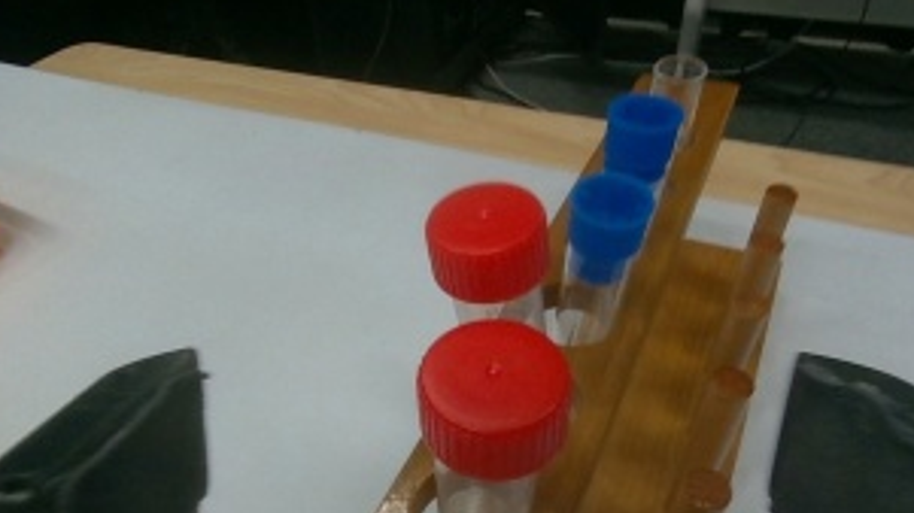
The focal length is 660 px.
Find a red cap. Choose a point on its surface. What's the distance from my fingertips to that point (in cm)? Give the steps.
Where the fingertips would meet: pixel (472, 398), depth ≈ 11.2 cm
Red cap: pixel (496, 383), depth ≈ 8.4 cm
Ahead = object depth - fingertip depth = 8.4 - 11.2 = -2.8 cm
Right of the fingertips ≈ 0.1 cm
Down from the fingertips ≈ -0.4 cm
Distance = sqrt(ahead^2 + right^2 + down^2) = sqrt((-2.8)^2 + 0.1^2 + (-0.4)^2) = 2.8 cm
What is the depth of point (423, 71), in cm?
160.8
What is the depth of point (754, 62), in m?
1.713
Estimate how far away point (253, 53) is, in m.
1.546
